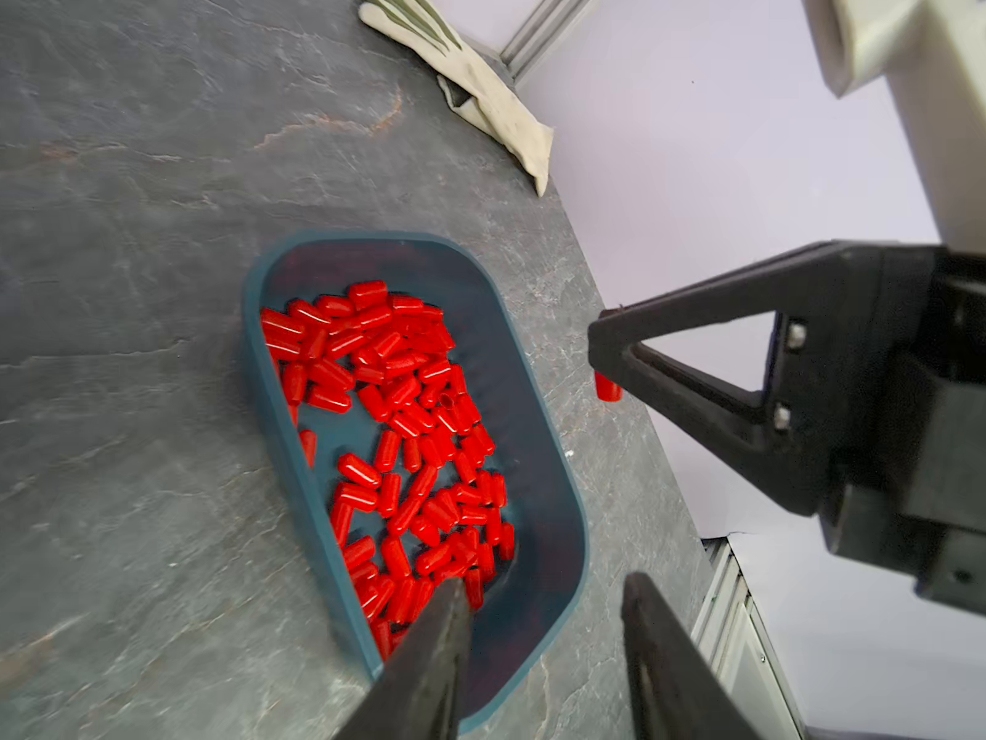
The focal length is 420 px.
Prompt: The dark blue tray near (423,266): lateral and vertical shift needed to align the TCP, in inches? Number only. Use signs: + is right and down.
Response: (-3.1, -0.6)

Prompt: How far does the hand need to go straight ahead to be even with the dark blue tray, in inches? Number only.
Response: 9.0

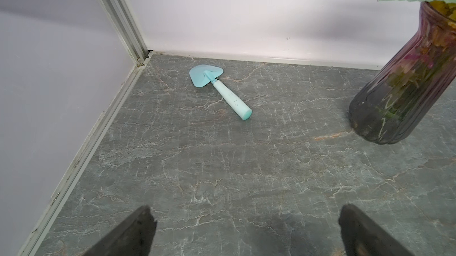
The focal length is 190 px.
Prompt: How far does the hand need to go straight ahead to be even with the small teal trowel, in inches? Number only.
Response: 13.9

